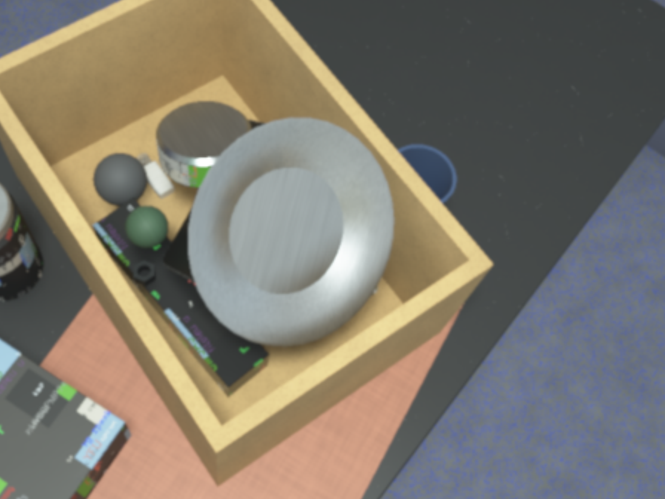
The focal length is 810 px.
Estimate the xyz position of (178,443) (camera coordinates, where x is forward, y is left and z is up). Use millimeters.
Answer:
(725, 139, -176)

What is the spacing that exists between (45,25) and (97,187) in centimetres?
130.4

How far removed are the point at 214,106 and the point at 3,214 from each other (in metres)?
0.21

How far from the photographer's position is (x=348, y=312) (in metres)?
0.67

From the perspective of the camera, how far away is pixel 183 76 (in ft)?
2.77

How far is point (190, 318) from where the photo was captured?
73.3cm

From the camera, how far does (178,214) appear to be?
2.674 feet

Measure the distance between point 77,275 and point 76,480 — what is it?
0.21 meters

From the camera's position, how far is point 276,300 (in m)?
0.65

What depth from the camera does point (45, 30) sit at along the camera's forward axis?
1896 millimetres

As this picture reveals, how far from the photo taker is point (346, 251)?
67.3cm

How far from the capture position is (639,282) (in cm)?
181.1

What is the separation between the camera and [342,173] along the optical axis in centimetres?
65.4

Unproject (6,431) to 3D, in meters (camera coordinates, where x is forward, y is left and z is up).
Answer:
(0.655, 0.271, -0.151)

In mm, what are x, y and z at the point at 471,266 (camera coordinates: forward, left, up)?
(644, -108, -13)
